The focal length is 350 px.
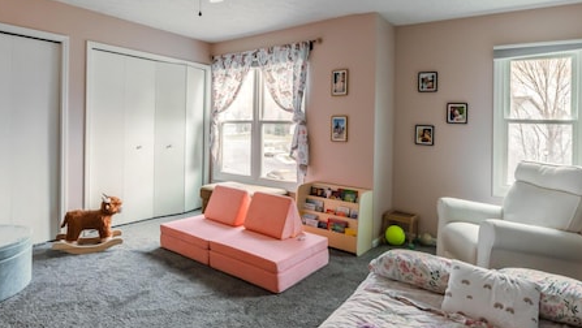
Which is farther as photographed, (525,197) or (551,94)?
(551,94)

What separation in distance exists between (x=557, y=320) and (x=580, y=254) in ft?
3.73

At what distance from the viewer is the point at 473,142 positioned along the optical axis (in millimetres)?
3836

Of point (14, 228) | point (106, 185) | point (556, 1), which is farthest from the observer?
point (106, 185)

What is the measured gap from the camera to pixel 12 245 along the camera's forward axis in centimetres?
238

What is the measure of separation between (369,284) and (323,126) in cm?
246

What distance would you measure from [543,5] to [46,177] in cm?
525

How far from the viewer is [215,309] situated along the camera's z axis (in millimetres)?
2404

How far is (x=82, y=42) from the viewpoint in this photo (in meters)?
3.53

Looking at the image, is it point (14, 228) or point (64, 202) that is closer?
point (14, 228)

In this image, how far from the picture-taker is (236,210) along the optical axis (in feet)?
11.1

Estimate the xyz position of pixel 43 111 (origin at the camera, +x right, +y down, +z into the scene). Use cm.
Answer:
(-256, -55, 334)

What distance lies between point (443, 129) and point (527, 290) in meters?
2.64

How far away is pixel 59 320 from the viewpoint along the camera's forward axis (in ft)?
7.08

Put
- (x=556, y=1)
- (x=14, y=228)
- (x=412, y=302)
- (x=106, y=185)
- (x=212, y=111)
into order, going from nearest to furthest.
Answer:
(x=412, y=302) → (x=14, y=228) → (x=556, y=1) → (x=106, y=185) → (x=212, y=111)

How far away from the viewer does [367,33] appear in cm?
369

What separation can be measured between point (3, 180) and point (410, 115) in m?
4.35

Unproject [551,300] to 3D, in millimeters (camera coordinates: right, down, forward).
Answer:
(1084, 564, 1593)

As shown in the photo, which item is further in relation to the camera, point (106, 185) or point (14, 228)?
point (106, 185)

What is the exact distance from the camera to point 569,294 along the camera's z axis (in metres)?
1.59

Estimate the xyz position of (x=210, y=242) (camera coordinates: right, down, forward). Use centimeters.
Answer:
(-71, 67, 300)

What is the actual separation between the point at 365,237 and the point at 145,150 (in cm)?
288

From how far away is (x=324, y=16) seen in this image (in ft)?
12.5
